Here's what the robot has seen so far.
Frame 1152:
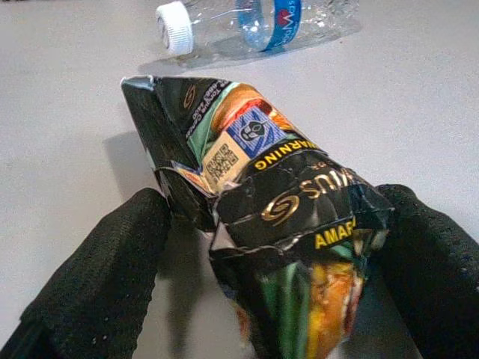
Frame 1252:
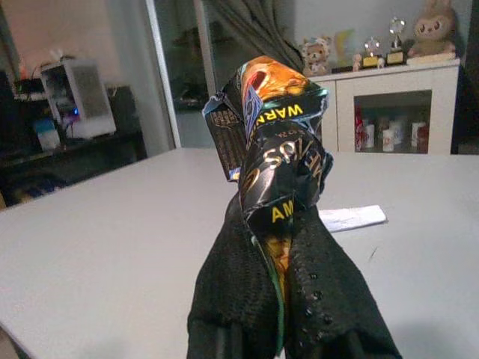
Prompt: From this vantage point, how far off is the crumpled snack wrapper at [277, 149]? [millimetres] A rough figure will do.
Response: 71 mm

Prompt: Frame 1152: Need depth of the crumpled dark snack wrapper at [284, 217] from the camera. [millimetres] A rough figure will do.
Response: 69 mm

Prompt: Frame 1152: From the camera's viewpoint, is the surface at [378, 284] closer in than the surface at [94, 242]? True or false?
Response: False

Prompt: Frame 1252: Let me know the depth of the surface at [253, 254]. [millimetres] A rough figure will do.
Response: 64 mm

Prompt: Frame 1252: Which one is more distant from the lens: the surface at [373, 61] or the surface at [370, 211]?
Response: The surface at [373, 61]

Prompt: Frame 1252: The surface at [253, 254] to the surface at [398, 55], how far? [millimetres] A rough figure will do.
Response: 1272 mm

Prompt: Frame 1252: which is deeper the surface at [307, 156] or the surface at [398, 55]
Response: The surface at [398, 55]

